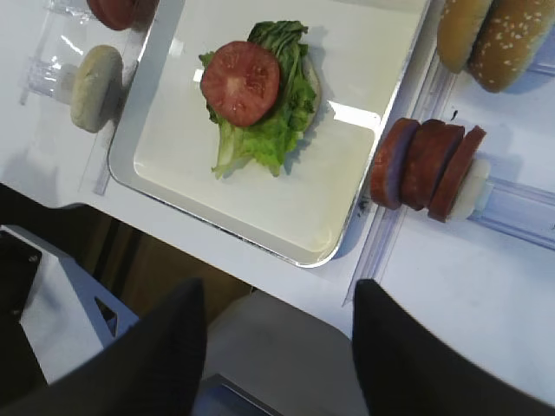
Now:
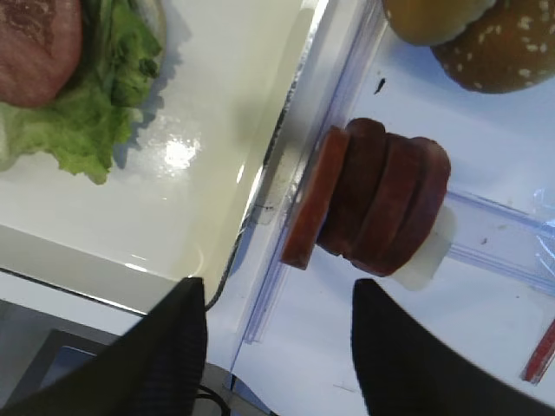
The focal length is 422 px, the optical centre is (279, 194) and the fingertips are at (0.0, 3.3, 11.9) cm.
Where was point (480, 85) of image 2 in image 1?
[493, 80]
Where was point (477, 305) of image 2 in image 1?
out of view
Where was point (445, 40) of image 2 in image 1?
[465, 58]
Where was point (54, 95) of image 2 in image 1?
[261, 116]
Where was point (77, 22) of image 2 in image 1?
[277, 83]
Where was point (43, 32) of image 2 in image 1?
[261, 88]
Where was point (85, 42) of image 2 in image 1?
[279, 93]
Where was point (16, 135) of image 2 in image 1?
[239, 147]
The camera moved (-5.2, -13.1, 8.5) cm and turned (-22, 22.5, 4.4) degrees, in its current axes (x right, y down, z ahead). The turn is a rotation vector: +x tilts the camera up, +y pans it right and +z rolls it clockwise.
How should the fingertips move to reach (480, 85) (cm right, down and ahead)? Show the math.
In image 1: (493, 80)
Lens distortion: small
With the camera's turn undone = (493, 80) rotated by (22, -22.5, -4.4) degrees = (315, -111)
Disparity in y = -111 - 85 = -196 px
Pixels from centre = -111 - 194 = -305 px
Depth = (focal length * move down - pixels from centre * move ahead) / disparity = (422 * (-13.1) - (-305) * 8.5) / (-196) = (-5528.2 - (-2592.5)) / (-196) = -2935.7 / (-196) = 15.0 cm
Right of the camera = (x - centre x) * depth / focal length = (480 - 279) * 15.0 / 422 = 7.1 cm
Down from the camera = (y - centre y) * depth / focal length = (85 - 194) * 15.0 / 422 = -3.9 cm
From the fingertips = (right, down, depth) - fingertips = (7.1, -3.9, 15.0) - (0.0, 3.3, 11.9) = (7.1, -7.2, 3.1) cm
Between the fingers? no
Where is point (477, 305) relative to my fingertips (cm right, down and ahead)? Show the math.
In image 1: out of view, so can't triangulate
Depth by eye ≈ 24.2 cm
Right of the camera ≈ 11.2 cm
Down from the camera ≈ 6.3 cm
From the fingertips = (right, down, depth) - fingertips = (11.2, 6.3, 24.2) - (0.0, 3.3, 11.9) = (11.2, 3.0, 12.3) cm
Between the fingers? no
